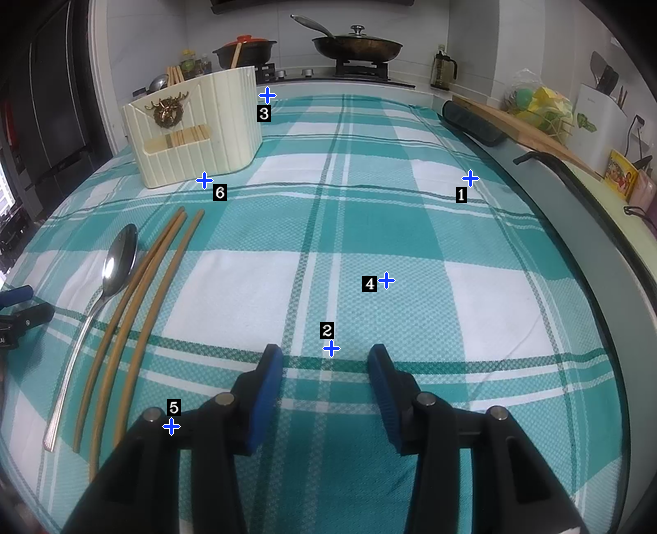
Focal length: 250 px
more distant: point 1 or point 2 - point 1
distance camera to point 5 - 63 mm
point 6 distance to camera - 252 mm
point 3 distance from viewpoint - 532 mm
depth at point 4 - 152 mm
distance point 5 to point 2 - 84 mm
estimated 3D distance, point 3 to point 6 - 482 mm
